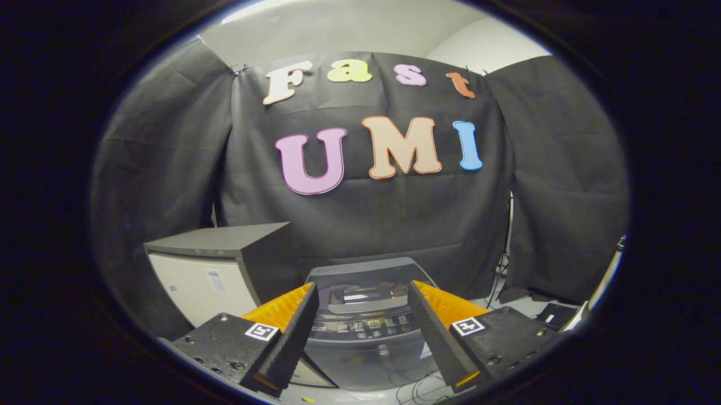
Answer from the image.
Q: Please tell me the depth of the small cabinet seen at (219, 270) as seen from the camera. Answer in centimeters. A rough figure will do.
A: 23
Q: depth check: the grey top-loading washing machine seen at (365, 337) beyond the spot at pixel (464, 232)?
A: Nope.
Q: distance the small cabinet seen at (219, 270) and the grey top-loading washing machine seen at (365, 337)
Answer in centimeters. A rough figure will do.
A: 31
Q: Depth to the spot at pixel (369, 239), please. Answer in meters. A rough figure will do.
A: 0.77
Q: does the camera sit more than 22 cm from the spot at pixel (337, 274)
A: Yep.
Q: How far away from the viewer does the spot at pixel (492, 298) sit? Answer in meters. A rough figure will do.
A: 0.92
